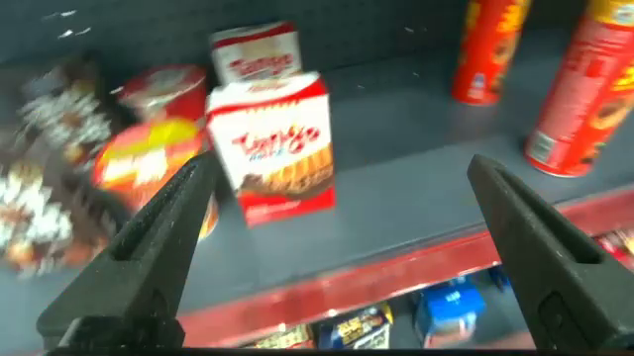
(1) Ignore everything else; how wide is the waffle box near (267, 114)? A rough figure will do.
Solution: 99 mm.
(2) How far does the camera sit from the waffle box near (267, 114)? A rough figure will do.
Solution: 265 mm.
